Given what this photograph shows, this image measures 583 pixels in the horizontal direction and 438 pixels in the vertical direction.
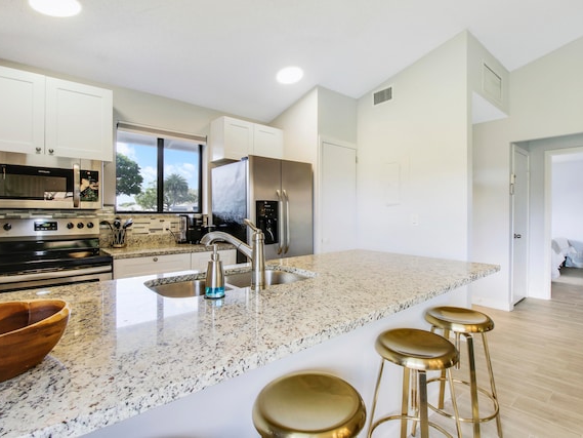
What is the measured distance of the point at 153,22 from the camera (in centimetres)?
220

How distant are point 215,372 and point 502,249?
4.23 meters

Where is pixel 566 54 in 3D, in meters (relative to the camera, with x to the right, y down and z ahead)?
(2.97, -1.77, 3.27)

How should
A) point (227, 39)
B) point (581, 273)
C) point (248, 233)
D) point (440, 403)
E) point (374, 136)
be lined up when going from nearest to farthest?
point (440, 403) < point (227, 39) < point (248, 233) < point (374, 136) < point (581, 273)

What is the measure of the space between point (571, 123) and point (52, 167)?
4.97m

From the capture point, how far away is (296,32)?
8.25 feet

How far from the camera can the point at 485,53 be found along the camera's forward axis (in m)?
3.13

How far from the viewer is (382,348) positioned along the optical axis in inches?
50.3

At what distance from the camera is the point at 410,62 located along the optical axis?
3194 millimetres

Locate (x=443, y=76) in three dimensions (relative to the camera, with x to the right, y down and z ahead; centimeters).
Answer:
(148, -139, 298)

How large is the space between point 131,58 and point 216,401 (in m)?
2.74

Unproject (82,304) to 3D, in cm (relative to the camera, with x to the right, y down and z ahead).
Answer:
(-71, 29, 107)

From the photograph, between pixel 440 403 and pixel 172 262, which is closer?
pixel 440 403

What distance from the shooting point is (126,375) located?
606 millimetres

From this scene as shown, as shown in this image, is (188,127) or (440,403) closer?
(440,403)

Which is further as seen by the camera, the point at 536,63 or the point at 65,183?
the point at 536,63

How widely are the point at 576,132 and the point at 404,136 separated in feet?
5.94

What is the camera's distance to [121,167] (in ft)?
10.5

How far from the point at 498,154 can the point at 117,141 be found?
4.44 metres

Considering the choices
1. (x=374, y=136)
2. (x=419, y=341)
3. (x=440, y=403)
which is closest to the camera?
(x=419, y=341)

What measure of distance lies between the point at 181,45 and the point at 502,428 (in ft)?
11.2

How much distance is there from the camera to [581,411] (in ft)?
6.16

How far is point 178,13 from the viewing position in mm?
2169
